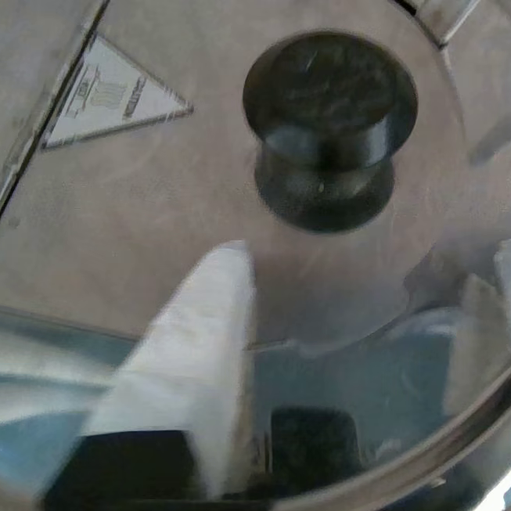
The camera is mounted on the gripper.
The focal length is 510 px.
With respect to the black knob, the lid is positioned to the left in the frame.
In this photo, the way the caution triangle must go, left or right, to reach the black knob is right.
